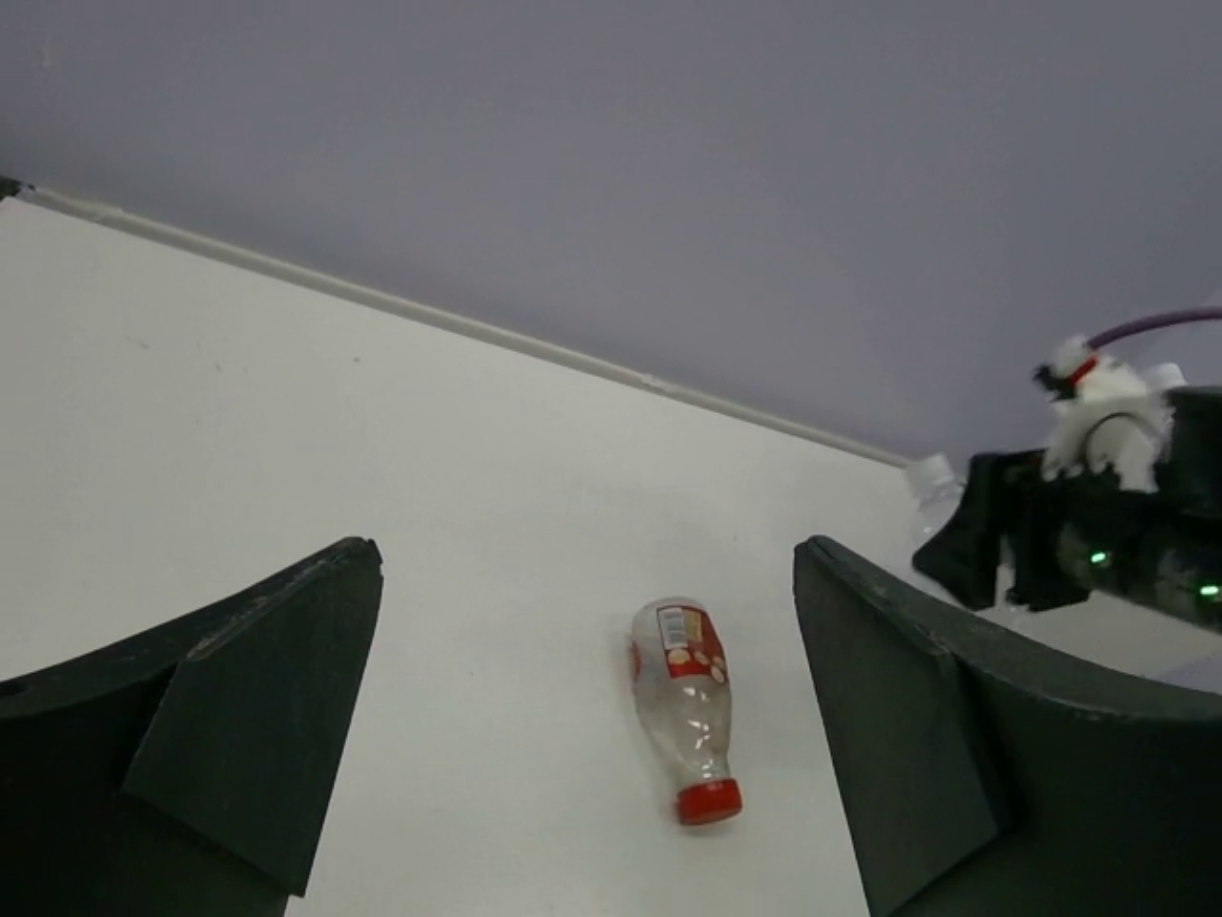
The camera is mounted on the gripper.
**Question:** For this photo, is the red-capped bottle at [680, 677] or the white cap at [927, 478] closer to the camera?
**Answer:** The red-capped bottle

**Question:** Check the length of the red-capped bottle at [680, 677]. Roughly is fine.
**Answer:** 15 cm

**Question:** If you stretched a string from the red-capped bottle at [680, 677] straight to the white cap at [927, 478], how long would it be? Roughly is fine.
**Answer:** 59 cm

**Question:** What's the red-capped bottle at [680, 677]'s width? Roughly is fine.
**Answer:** 6 cm

